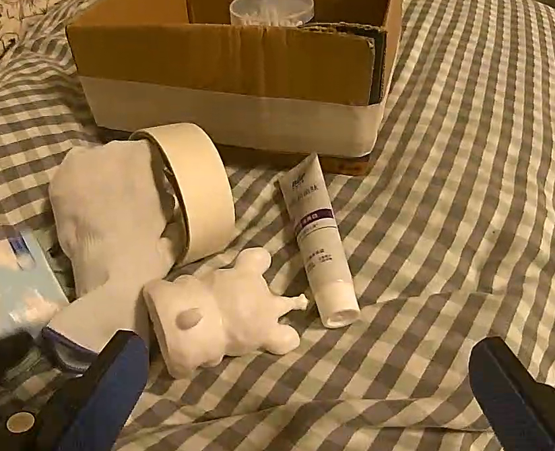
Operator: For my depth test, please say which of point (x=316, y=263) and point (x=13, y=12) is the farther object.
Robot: Point (x=13, y=12)
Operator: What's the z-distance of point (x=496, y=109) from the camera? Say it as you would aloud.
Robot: Twelve inches
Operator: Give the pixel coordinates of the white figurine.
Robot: (x=223, y=307)
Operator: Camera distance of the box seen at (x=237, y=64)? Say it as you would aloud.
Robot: Nine inches
